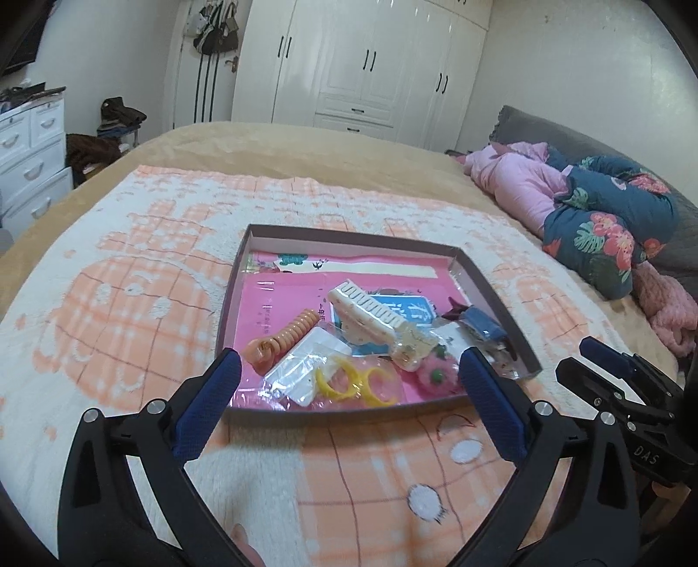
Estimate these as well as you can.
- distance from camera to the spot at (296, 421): 0.160 meters.
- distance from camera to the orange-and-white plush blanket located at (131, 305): 0.209 meters.
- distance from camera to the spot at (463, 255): 0.376 meters.
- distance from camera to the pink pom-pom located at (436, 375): 0.209 meters.
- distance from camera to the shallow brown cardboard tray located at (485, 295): 0.326 meters.
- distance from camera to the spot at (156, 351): 0.184 meters.
